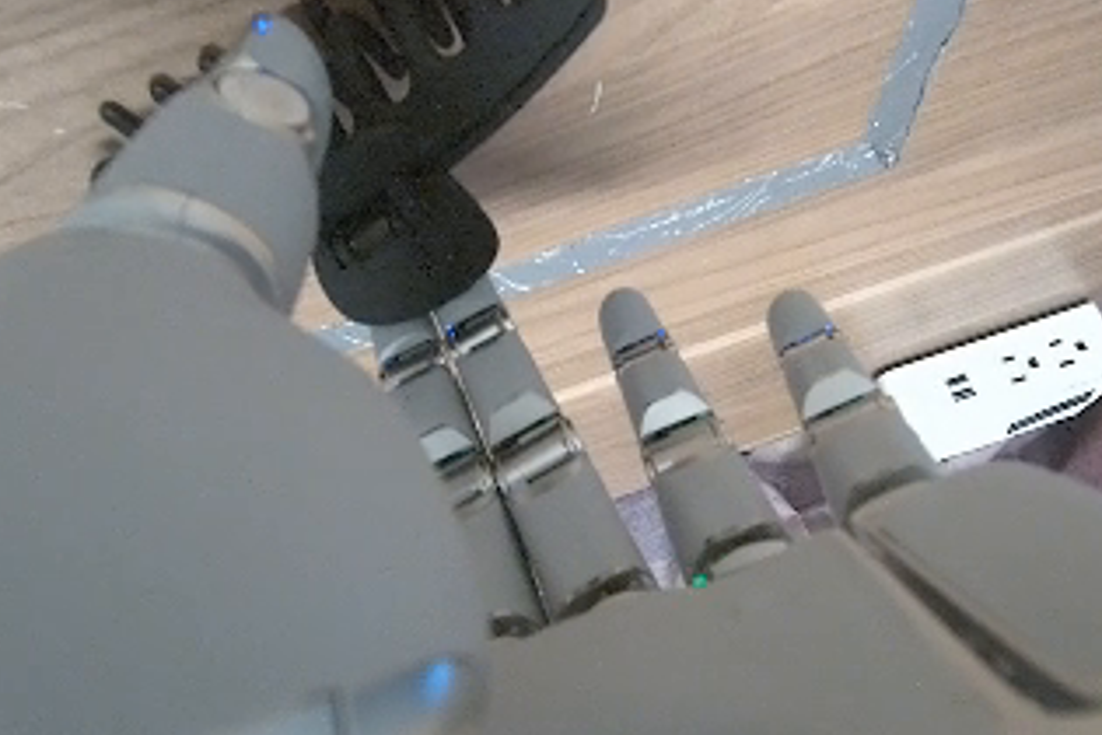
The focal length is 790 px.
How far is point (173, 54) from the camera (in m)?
0.157
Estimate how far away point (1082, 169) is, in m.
0.321
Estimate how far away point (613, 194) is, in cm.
24.0
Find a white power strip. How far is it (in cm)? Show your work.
Location: (1019, 379)
Edges: (992, 334), (1025, 433)
Size in pixels = √((1025 − 992)² + (433 − 334)²) = 104 px
True size ≈ 6.0 cm
Depth = focal length × true size ÷ size in pixels = 790 × 6.0 ÷ 104 = 45.6 cm
